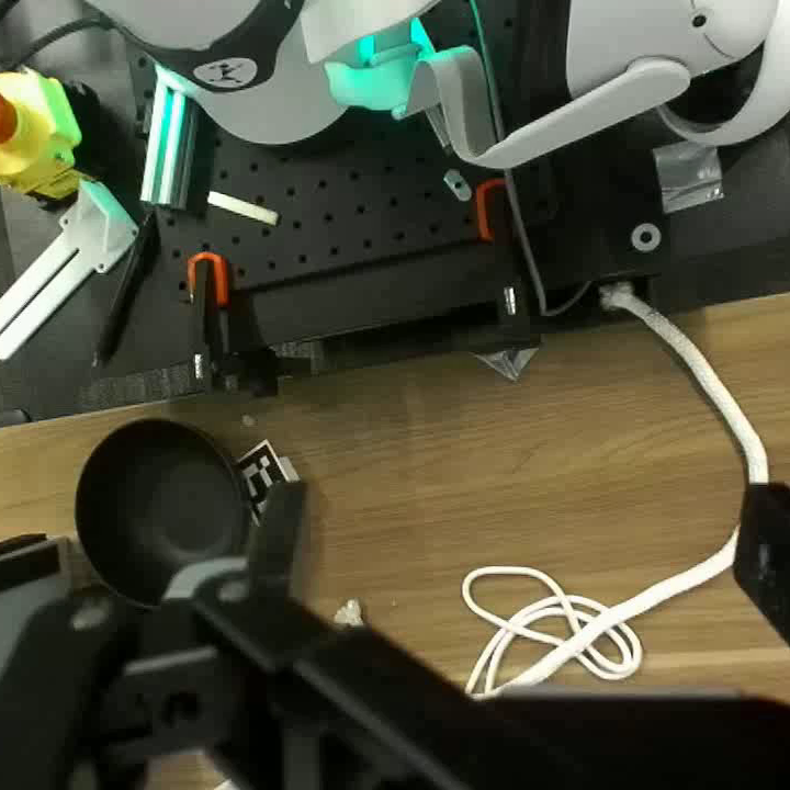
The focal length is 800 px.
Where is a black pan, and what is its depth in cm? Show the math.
Pixel: (159, 500)
Opposite edges: (83, 549), (229, 461)
Size in the image = sqrt((229 - 83)**2 + (549 - 461)**2) = 170 px
Actual size ~ 15.4 cm
Distance from the camera = focal length * actual size / size in the image = 800 * 15.4 / 170 = 72.5 cm
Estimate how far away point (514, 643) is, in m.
0.71
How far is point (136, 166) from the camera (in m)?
0.66
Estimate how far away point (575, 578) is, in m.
0.70
